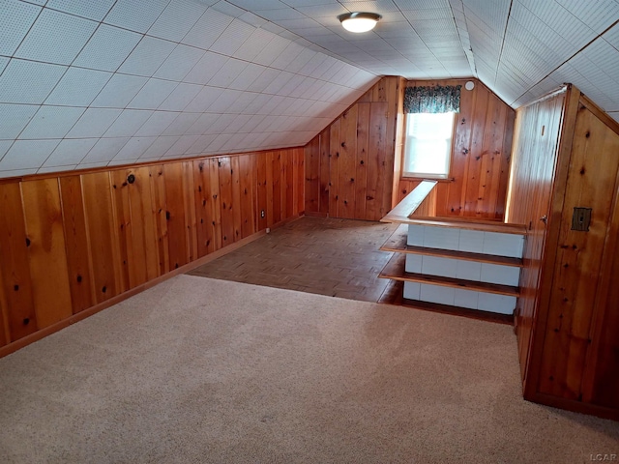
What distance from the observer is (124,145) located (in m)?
3.13

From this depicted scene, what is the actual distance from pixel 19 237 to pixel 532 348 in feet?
9.61

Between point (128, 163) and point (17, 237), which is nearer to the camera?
point (17, 237)

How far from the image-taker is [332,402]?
2.23 m

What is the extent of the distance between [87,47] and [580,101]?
223 cm

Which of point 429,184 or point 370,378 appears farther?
point 429,184

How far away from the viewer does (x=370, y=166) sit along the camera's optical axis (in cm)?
629

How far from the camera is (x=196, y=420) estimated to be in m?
2.09

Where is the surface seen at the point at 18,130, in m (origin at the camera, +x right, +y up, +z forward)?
(-1.47, 0.51, 2.26)

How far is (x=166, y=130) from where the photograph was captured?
10.9ft

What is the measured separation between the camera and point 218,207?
466 centimetres

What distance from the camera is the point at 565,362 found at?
220 centimetres

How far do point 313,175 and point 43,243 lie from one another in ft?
14.1

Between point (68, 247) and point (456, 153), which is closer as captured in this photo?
point (68, 247)

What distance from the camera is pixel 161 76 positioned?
2666 mm

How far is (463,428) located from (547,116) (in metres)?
1.73

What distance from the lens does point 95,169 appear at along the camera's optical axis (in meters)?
3.15

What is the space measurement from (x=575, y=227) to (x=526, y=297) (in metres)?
0.71

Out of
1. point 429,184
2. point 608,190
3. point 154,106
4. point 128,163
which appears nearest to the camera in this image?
point 608,190

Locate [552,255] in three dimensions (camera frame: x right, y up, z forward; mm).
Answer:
(1157, -113, 2127)

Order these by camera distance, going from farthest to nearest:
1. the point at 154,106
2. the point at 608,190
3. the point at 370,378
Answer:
the point at 154,106 → the point at 370,378 → the point at 608,190

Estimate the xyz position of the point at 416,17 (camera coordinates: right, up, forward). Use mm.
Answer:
(668, 1339, 2795)

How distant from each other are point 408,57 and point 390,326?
2647 mm
